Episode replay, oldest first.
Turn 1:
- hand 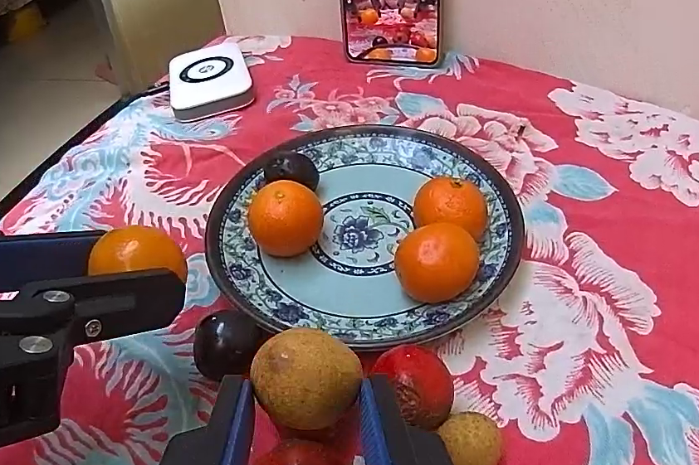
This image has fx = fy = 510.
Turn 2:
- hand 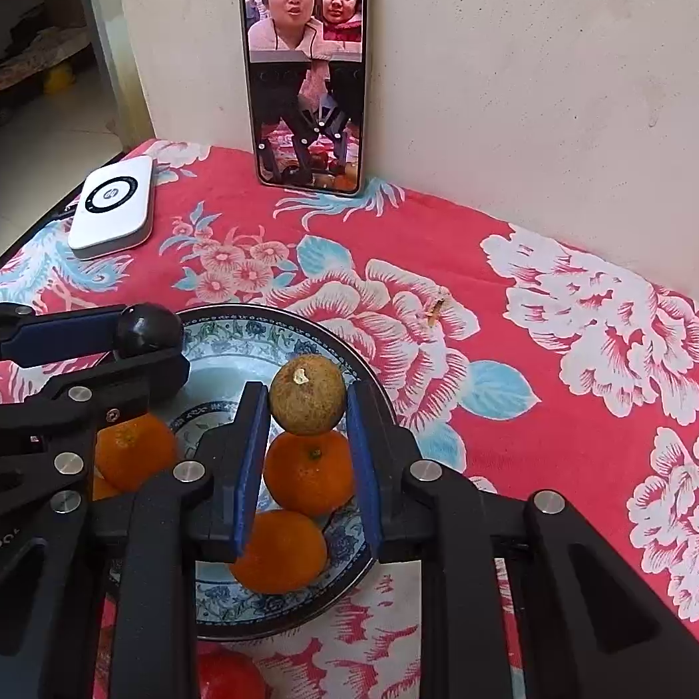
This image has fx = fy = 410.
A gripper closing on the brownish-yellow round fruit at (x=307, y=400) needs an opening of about 0.9 in.
